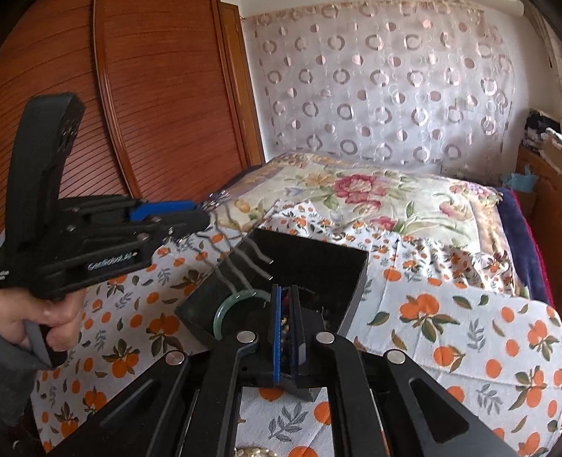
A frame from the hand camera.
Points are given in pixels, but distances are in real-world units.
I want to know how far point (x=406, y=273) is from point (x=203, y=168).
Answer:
roughly 1070 mm
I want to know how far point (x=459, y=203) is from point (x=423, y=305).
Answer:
roughly 900 mm
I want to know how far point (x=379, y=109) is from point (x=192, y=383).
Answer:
roughly 2009 mm
